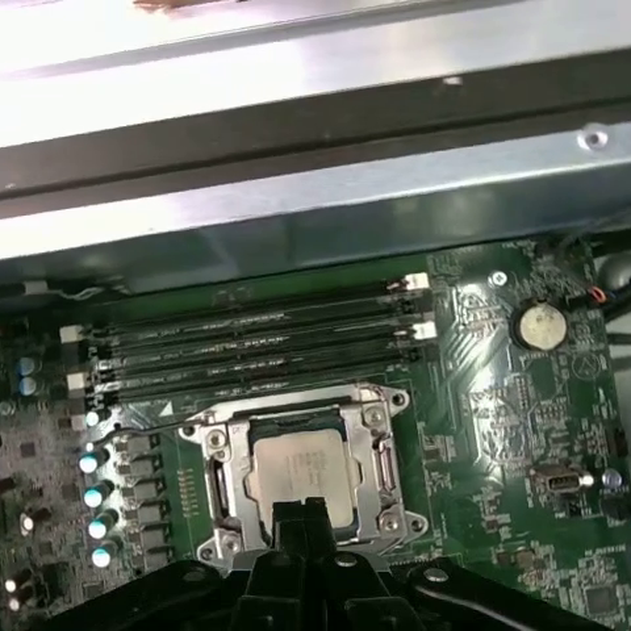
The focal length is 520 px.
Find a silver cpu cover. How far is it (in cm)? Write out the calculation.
Position in the image: (309, 443)
Opposite edges: (208, 490), (395, 463)
Apparent size = √((395 − 208)² + (490 − 463)²) = 189 px
Physical size ≈ 8.2 cm
Distance from the camera = focal length × physical size / apparent size = 520 × 8.2 / 189 = 22.6 cm
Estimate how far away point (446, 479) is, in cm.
23.0
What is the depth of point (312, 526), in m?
0.137
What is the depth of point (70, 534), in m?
0.234
